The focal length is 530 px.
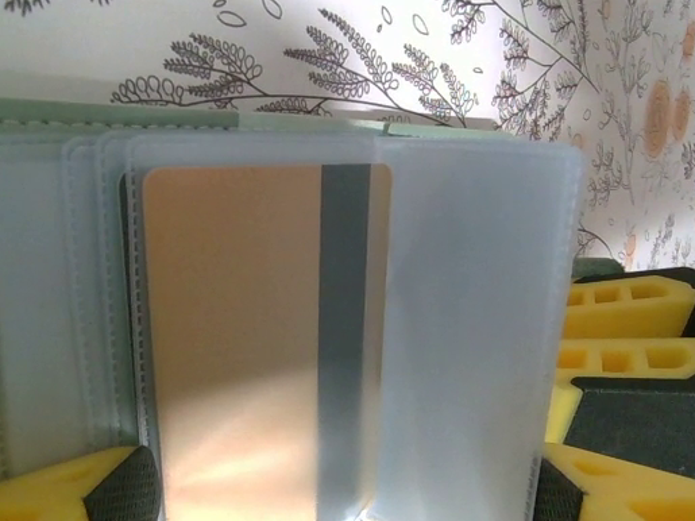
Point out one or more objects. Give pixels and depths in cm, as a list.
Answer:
- credit card (240, 398): 10.2 cm

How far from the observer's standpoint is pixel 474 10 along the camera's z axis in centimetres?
15.3

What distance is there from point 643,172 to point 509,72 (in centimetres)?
14.5

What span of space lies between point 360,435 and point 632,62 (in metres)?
0.214

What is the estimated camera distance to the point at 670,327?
0.536 feet

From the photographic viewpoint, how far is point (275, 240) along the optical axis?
10.0cm

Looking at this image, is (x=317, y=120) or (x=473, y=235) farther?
(x=317, y=120)

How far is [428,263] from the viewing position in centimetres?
10.8

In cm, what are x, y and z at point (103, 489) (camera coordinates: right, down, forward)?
(-3.5, 3.3, 7.3)

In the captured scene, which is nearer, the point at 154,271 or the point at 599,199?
the point at 154,271

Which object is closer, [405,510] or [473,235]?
[473,235]

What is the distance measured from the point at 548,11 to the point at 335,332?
0.461 ft

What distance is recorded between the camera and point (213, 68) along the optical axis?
3.87 inches

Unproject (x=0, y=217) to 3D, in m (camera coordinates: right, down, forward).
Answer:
(-0.050, -0.006, 0.073)

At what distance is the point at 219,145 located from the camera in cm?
9.0

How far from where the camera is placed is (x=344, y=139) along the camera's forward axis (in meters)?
0.108

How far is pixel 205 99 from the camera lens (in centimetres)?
9.8

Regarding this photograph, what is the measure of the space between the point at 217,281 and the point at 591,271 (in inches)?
6.40
